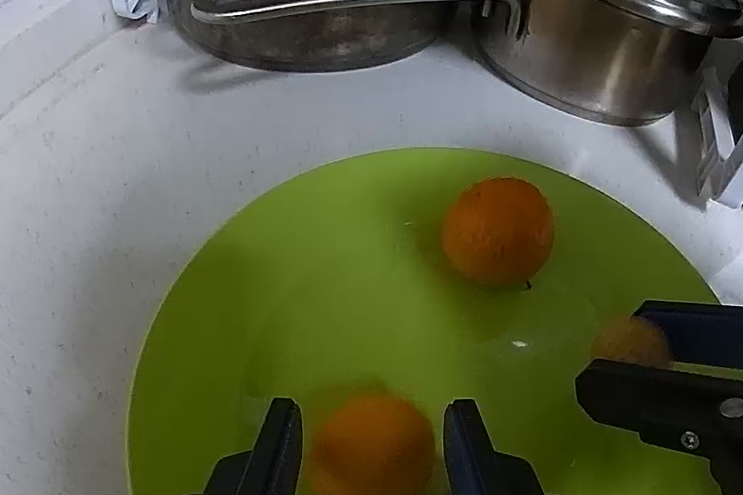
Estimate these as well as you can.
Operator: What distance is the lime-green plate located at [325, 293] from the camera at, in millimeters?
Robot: 182 mm
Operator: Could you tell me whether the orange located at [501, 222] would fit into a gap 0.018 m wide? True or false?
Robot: false
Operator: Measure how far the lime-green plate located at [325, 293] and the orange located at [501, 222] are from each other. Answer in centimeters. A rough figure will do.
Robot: 7 cm
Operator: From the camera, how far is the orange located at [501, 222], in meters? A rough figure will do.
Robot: 0.17 m
